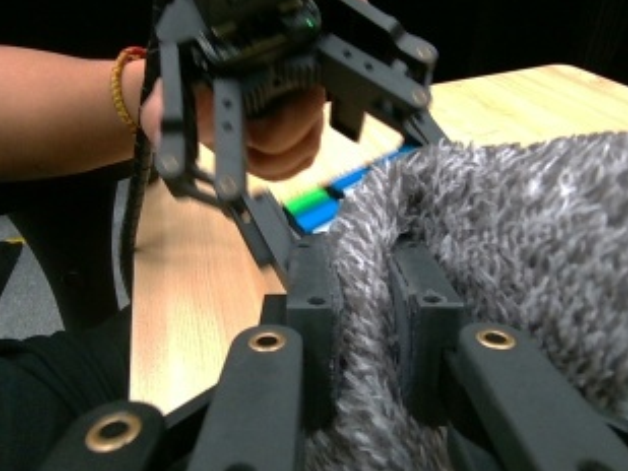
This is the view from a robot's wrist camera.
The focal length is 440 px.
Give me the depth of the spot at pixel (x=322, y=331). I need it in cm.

7

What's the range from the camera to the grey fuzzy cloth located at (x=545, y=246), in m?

0.09

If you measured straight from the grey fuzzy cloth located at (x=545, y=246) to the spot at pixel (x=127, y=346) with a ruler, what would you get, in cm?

32

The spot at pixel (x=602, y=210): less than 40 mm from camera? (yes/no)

No.

